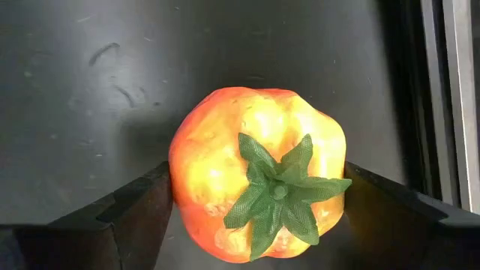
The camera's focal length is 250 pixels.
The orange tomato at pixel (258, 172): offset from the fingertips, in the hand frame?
left by 0.4 cm, up by 1.3 cm and back by 1.9 cm
